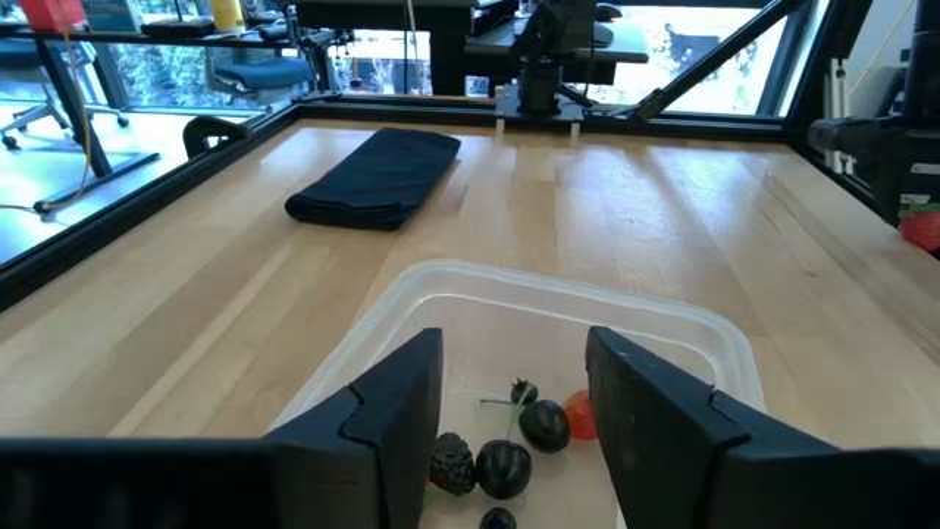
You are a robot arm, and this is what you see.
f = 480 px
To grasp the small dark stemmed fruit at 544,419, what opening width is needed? around 2.3 cm
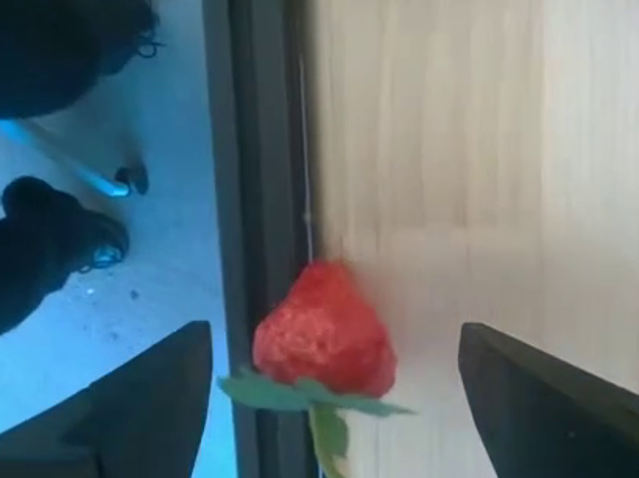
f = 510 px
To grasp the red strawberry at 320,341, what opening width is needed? around 2.7 cm
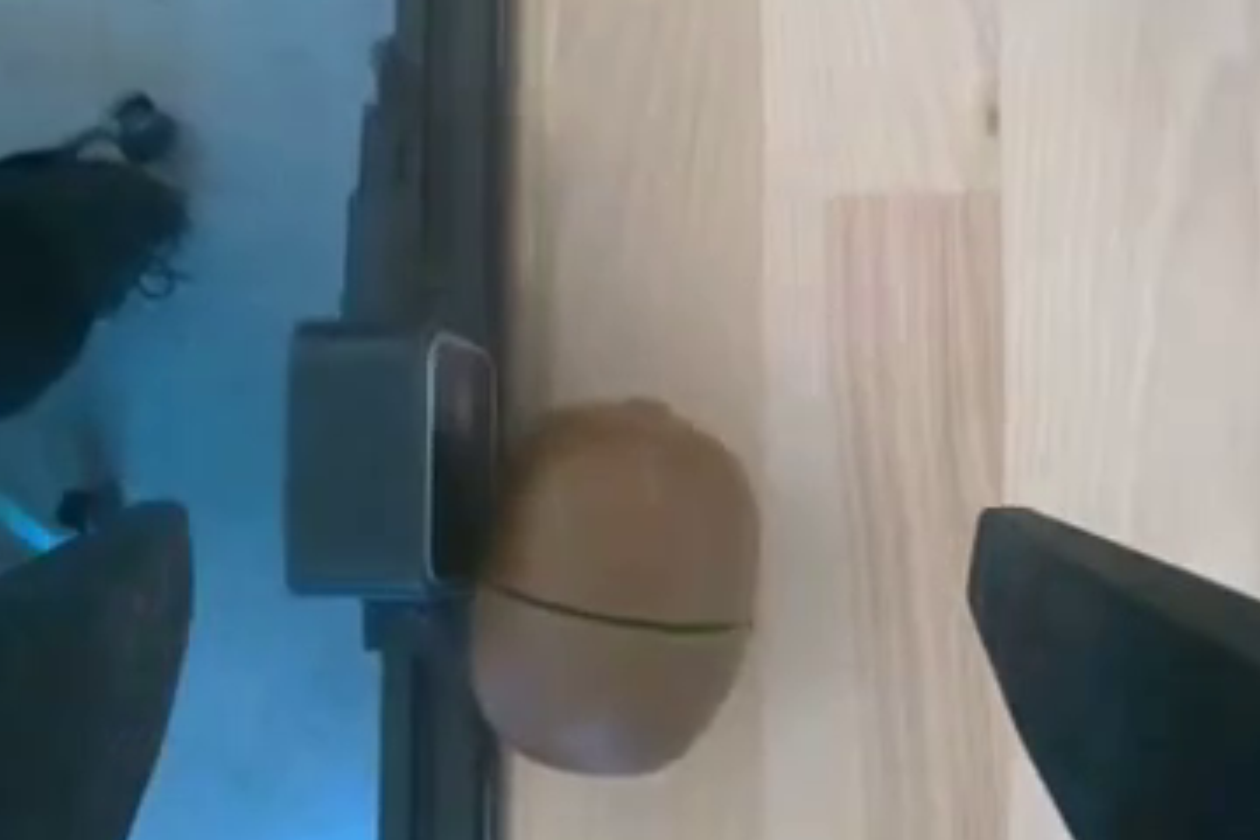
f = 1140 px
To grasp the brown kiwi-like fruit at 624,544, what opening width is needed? around 4.5 cm
